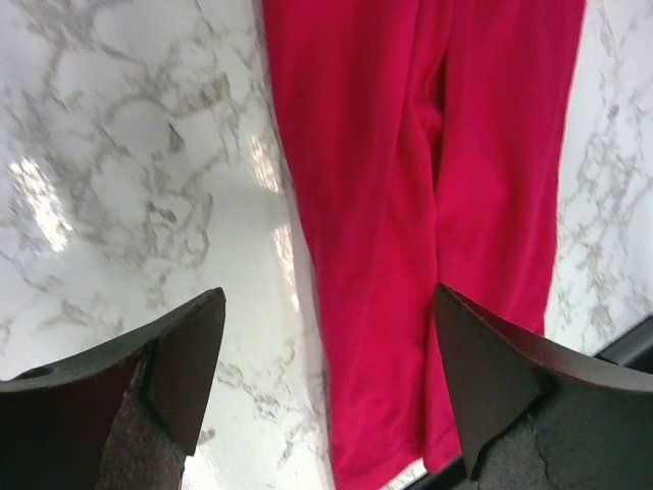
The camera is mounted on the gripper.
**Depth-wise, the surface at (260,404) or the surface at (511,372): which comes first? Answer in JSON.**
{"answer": "surface at (511,372)"}

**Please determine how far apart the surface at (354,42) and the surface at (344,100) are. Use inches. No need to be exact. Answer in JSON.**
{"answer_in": 1}

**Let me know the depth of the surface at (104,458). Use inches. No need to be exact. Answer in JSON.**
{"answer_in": 3}

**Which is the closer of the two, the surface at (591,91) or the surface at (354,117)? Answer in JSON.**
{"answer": "surface at (354,117)"}

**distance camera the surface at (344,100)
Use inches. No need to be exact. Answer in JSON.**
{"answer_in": 7}

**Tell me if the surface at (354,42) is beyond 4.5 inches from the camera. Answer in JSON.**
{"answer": true}

